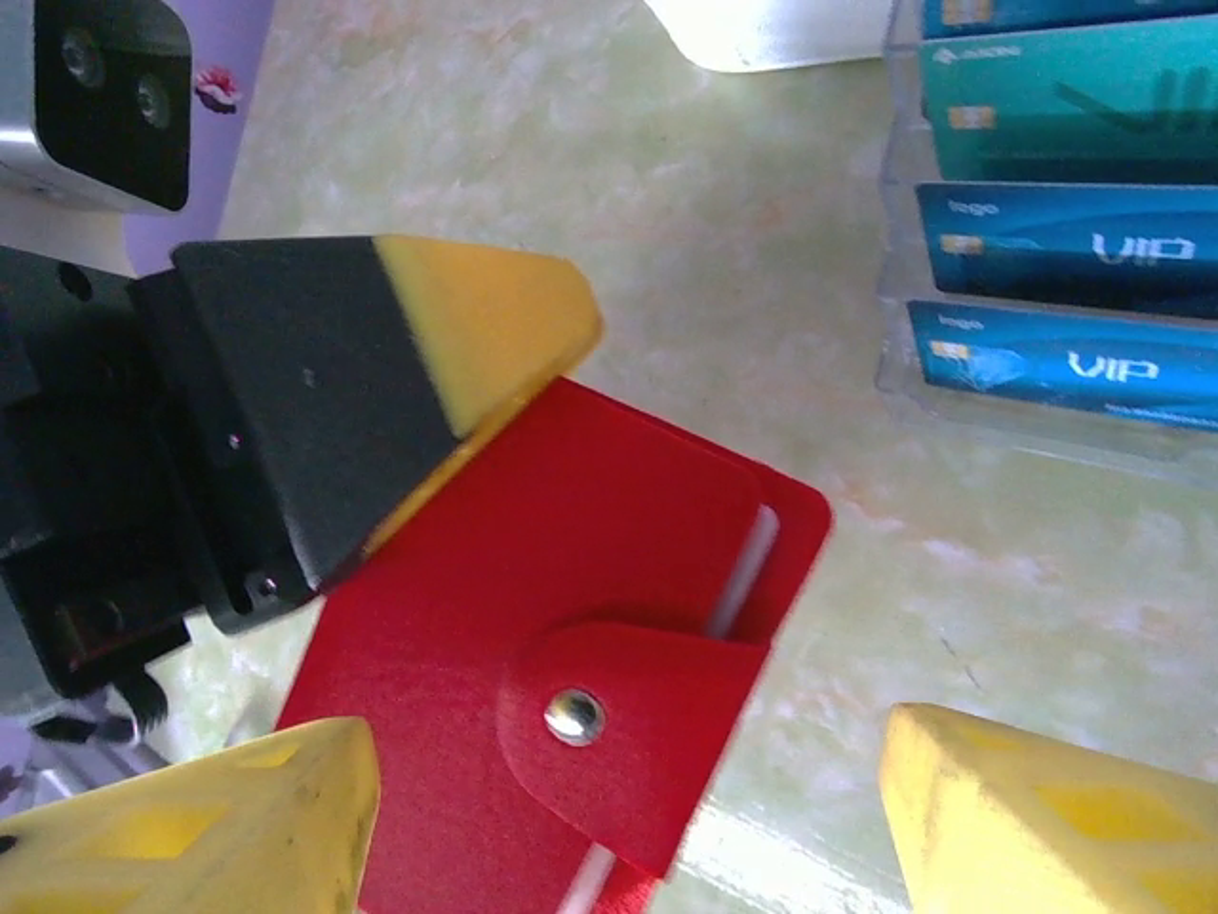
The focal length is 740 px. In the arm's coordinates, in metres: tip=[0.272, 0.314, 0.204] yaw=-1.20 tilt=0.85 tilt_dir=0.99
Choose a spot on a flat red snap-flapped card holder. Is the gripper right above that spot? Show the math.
Flat red snap-flapped card holder: pixel (552, 543)
Where the gripper would land: (942, 663)
Error right in the image ≈ -0.035 m
Error up in the image ≈ 0.031 m
Image right, in the arm's axes = (cos(yaw), sin(yaw)) = (cos(-1.20), sin(-1.20)) = (0.362, -0.932)
Image up, in the arm's axes = (-sin(yaw), cos(yaw)) = (0.932, 0.362)
Move = error right · image right + error up · image up = -0.035 · (0.362, -0.932) + 0.031 · (0.932, 0.362) = (0.016, 0.044) m
Goal = tip + move = (0.272, 0.314) + (0.016, 0.044) = (0.288, 0.358) m
Length of the move = √(0.016² + 0.044²) = 0.047 m
Lined up (within 0.02 m)? 0.047 ≥ 0.02, so no
